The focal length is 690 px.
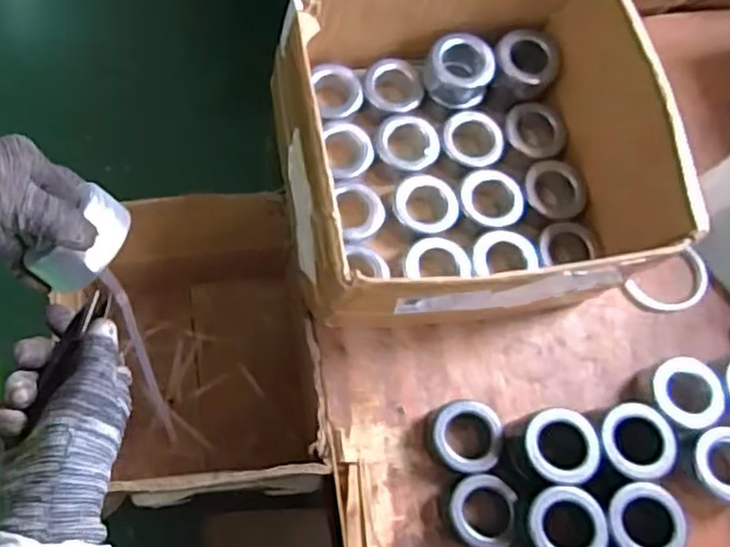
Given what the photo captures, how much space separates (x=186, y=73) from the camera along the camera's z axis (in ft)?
5.524

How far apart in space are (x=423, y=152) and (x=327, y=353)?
24.3cm

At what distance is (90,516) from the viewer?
32.6 centimetres

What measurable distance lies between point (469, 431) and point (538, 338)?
5.21 inches

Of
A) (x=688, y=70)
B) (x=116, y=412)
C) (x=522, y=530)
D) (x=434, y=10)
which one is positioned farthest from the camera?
(x=688, y=70)

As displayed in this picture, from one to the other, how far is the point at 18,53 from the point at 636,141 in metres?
1.558

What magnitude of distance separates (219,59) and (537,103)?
3.455 feet

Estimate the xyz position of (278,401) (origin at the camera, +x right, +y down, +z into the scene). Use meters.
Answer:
(-0.126, 0.180, 0.976)

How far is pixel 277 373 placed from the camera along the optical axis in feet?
3.246

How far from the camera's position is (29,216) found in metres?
0.362

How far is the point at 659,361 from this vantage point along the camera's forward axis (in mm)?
793

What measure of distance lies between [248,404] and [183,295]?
0.633 feet

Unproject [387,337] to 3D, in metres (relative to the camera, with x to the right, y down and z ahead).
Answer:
(0.018, 0.067, 0.759)

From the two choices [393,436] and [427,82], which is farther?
[427,82]

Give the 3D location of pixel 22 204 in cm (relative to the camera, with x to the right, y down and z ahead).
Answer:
(-19.3, -3.9, 36.1)

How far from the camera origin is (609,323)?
2.693ft

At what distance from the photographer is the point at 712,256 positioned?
0.836 m

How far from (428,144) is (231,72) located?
102.9cm

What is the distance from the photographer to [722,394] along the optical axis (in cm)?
77.9

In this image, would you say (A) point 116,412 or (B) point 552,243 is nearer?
(A) point 116,412

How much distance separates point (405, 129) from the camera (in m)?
0.799

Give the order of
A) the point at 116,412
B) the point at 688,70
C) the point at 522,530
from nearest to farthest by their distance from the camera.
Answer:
the point at 116,412
the point at 522,530
the point at 688,70

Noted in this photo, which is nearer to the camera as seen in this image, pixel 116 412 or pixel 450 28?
pixel 116 412
